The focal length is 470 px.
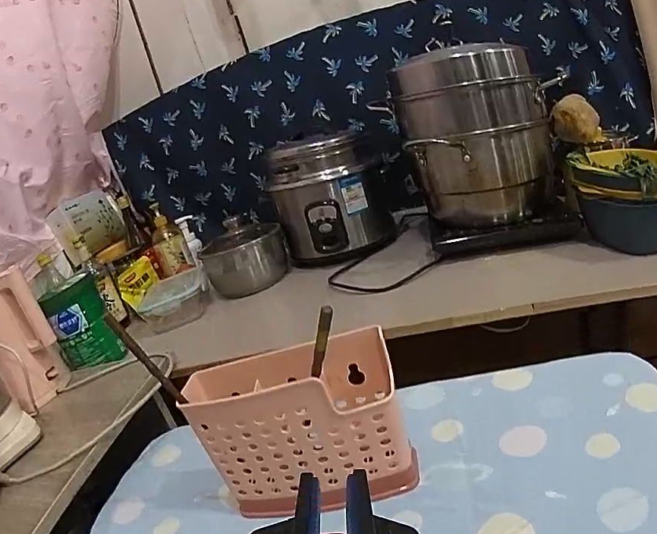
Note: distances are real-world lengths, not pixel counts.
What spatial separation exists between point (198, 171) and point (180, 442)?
866mm

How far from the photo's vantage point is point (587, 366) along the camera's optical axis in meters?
0.48

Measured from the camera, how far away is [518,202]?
30.95 inches

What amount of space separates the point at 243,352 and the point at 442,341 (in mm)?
311

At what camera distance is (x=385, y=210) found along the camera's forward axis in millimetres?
1001

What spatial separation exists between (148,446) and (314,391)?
393 mm

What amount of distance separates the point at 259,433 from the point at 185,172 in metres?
1.05

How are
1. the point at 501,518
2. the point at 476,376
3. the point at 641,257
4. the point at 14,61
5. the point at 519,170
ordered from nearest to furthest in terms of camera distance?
the point at 501,518
the point at 476,376
the point at 641,257
the point at 519,170
the point at 14,61

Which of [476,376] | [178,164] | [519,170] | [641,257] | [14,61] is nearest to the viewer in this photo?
[476,376]

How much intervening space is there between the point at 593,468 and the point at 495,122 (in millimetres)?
574

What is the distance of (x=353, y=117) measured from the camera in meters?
1.14

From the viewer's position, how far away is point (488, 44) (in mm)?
721

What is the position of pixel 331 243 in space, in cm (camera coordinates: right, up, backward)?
(0.7, 4.7, -95.7)

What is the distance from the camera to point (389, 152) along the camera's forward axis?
1163 millimetres

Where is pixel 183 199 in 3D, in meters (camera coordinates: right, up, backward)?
(-0.418, 0.208, -1.325)

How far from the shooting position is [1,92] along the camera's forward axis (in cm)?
90.0

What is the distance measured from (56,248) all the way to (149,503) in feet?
2.78

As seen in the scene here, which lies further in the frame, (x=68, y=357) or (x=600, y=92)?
(x=600, y=92)

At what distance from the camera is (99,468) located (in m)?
0.56

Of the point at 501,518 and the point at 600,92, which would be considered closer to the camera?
the point at 501,518

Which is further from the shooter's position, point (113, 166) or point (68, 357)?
point (113, 166)

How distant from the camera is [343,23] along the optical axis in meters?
1.05

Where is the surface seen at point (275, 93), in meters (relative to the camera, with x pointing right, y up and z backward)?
(-0.134, 0.449, -1.144)
